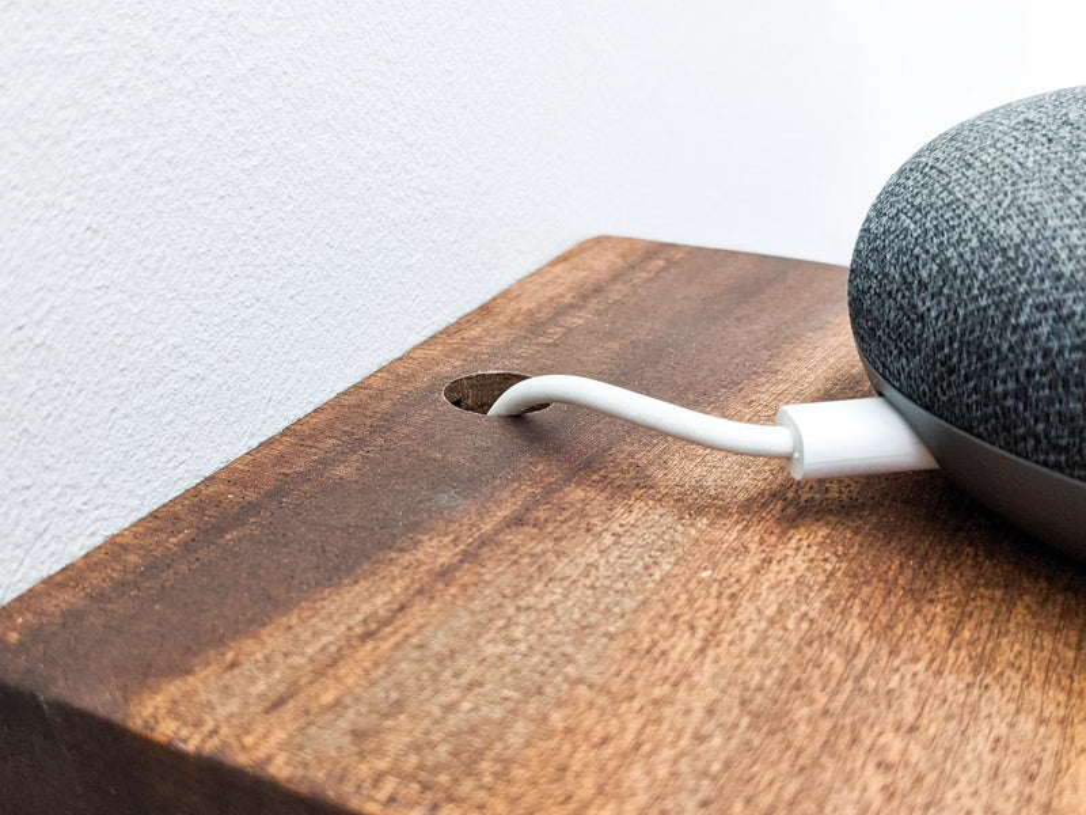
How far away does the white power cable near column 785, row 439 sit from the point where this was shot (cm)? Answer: 17.8 cm
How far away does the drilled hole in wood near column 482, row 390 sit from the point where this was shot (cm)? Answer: 21.5 cm
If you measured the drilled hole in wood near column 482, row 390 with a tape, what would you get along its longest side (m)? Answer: 0.014 m
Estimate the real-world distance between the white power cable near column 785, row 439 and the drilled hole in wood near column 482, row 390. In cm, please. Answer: 5.2 cm
